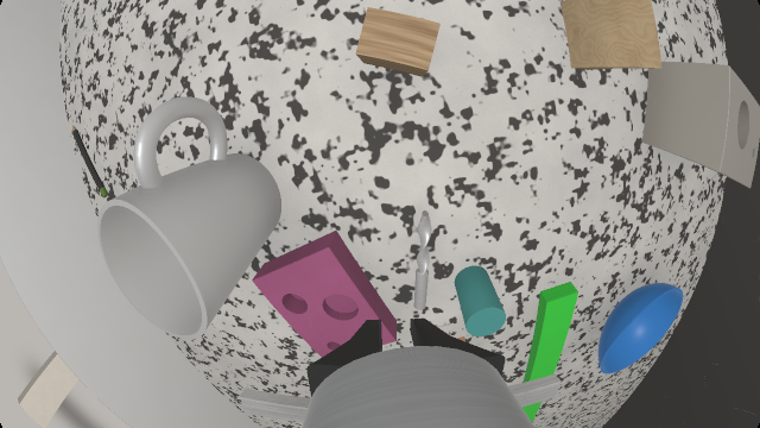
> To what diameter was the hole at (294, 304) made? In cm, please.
about 1.9 cm
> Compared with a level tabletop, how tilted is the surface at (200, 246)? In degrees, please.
about 89 degrees
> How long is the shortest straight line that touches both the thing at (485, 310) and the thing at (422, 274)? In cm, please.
about 2.0 cm
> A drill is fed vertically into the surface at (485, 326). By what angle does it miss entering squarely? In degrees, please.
about 0 degrees
